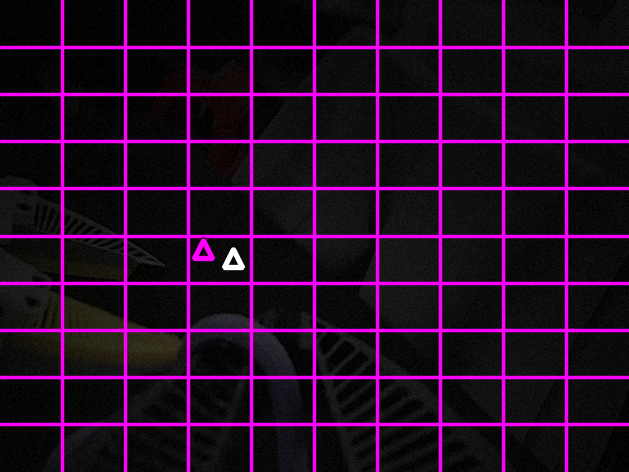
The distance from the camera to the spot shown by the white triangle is 678 mm.
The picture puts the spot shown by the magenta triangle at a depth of 671 mm.
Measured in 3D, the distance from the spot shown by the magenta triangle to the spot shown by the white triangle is 33 mm.
